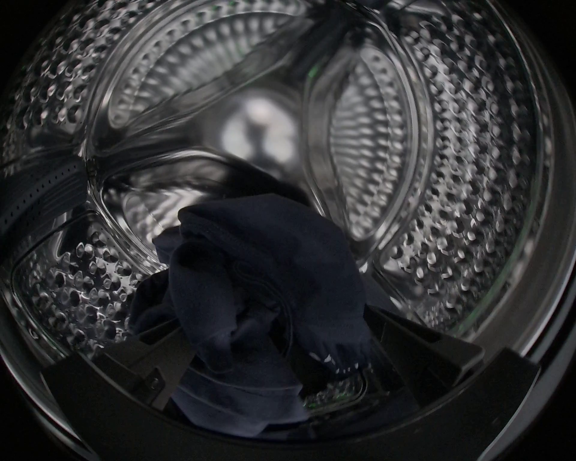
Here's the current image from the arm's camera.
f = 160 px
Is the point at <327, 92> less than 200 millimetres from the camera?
yes
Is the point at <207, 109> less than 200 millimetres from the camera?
yes
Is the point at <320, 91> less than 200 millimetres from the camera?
yes
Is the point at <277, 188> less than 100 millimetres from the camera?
no
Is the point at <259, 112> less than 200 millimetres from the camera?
yes
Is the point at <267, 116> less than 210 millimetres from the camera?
yes
